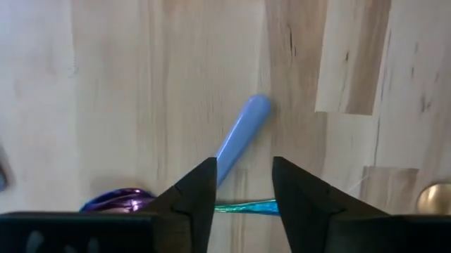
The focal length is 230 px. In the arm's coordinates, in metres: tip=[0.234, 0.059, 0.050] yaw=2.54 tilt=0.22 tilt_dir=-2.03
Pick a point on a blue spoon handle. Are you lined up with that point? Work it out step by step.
Blue spoon handle: at (240, 132)
Spot straight below the gripper: (243, 143)
Offset right in the picture ≈ -0.002 m
Offset up in the picture ≈ 0.008 m
Picture right, in the arm's axes = (cos(yaw), sin(yaw)) = (cos(2.54), sin(2.54)) = (-0.824, 0.566)
Picture up, in the arm's axes = (-sin(yaw), cos(yaw)) = (-0.566, -0.824)
Move = offset right * picture right + offset up * picture up = -0.002 * (-0.824, 0.566) + 0.008 * (-0.566, -0.824) = (-0.003, -0.008) m
New position = tip + move = (0.234, 0.059) + (-0.003, -0.008) = (0.231, 0.051) m
Distance to move = sqrt((-0.003)^2 + (-0.008)^2) = 0.009 m
Lined up (within 0.02 m)? 0.009 < 0.02, so yes
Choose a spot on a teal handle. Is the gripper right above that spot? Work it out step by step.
Teal handle: at (246, 206)
Spot straight below the gripper: (243, 143)
Offset right in the picture ≈ 0.003 m
Offset up in the picture ≈ -0.052 m
Picture right, in the arm's axes = (cos(yaw), sin(yaw)) = (cos(2.54), sin(2.54)) = (-0.824, 0.566)
Picture up, in the arm's axes = (-sin(yaw), cos(yaw)) = (-0.566, -0.824)
Move = offset right * picture right + offset up * picture up = 0.003 * (-0.824, 0.566) + (-0.052) * (-0.566, -0.824) = (0.027, 0.045) m
New position = tip + move = (0.234, 0.059) + (0.027, 0.045) = (0.261, 0.104) m
Distance to move = sqrt(0.027^2 + 0.045^2) = 0.052 m
Lined up (within 0.02 m)? 0.052 >= 0.02, so no
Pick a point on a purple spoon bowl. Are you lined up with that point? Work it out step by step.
Purple spoon bowl: at (115, 200)
Spot straight below the gripper: (243, 143)
Offset right in the picture ≈ -0.098 m
Offset up in the picture ≈ -0.044 m
Picture right, in the arm's axes = (cos(yaw), sin(yaw)) = (cos(2.54), sin(2.54)) = (-0.824, 0.566)
Picture up, in the arm's axes = (-sin(yaw), cos(yaw)) = (-0.566, -0.824)
Move = offset right * picture right + offset up * picture up = -0.098 * (-0.824, 0.566) + (-0.044) * (-0.566, -0.824) = (0.106, -0.019) m
New position = tip + move = (0.234, 0.059) + (0.106, -0.019) = (0.340, 0.040) m
Distance to move = sqrt(0.106^2 + (-0.019)^2) = 0.108 m
Lined up (within 0.02 m)? 0.108 >= 0.02, so no
